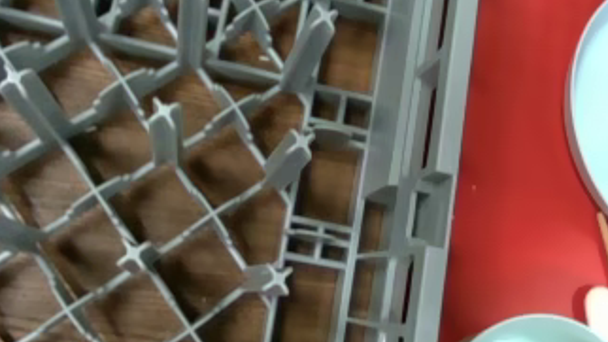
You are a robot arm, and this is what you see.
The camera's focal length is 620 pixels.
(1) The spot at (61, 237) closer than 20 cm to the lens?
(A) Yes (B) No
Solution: B
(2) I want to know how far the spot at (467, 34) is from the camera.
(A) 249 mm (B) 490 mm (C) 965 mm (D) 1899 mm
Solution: A
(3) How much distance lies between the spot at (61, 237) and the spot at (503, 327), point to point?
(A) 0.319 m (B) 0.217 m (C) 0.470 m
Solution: B
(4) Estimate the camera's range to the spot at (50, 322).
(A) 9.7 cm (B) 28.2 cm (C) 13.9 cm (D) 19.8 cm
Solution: B
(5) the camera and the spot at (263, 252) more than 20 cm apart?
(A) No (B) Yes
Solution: B
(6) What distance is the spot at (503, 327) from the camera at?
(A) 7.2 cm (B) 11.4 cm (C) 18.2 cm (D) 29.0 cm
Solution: D
